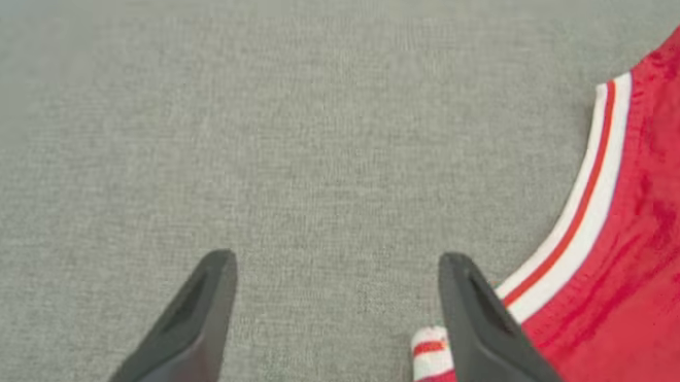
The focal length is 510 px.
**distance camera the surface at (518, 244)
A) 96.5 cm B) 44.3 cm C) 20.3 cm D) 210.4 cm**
C

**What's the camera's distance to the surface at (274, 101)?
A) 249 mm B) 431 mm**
A

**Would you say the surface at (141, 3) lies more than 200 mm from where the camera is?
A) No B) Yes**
B

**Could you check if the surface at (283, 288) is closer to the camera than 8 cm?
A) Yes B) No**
B

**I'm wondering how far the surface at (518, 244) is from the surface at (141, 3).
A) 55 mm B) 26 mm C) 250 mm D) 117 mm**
C

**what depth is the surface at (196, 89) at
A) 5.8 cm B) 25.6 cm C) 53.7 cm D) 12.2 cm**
B

